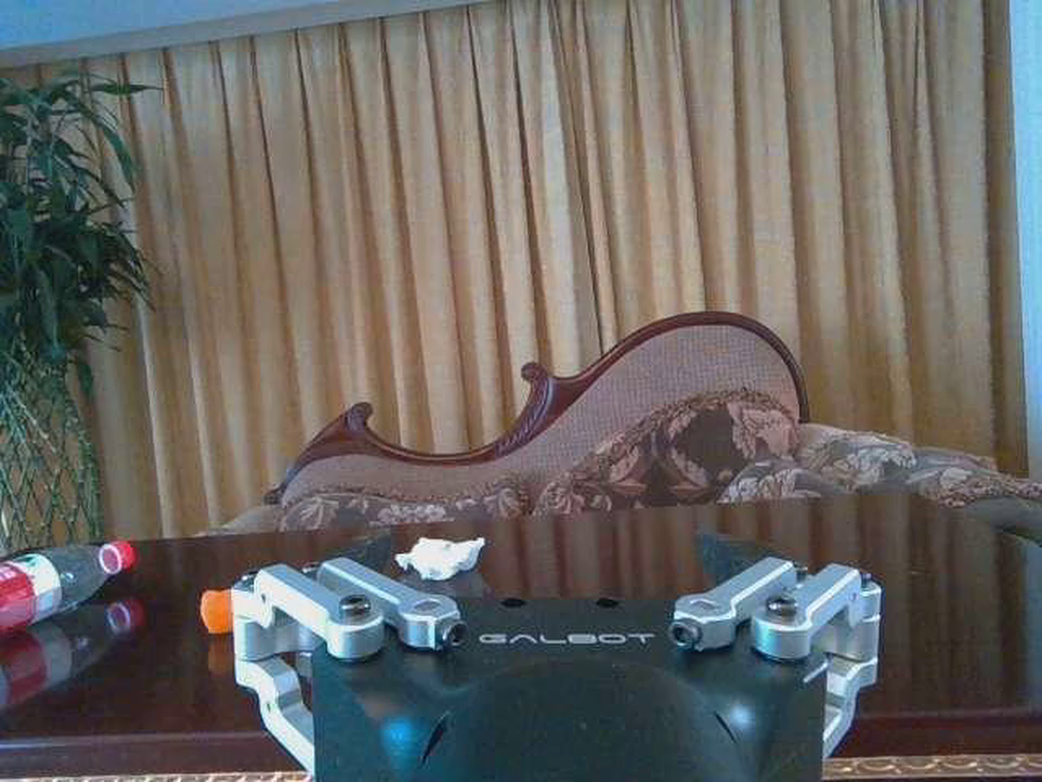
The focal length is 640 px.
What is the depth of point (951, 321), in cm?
241.0
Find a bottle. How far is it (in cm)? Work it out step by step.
Location: (44, 582)
Edge pixels: (52, 548), (72, 607)
Apparent span = √((72 − 52)² + (607 − 548)²) = 62 px
Physical span ≈ 6.0 cm
Distance = focal length × physical span / apparent span = 640 × 6.0 / 62 = 61.9 cm
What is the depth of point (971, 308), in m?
2.38
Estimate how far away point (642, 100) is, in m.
2.44
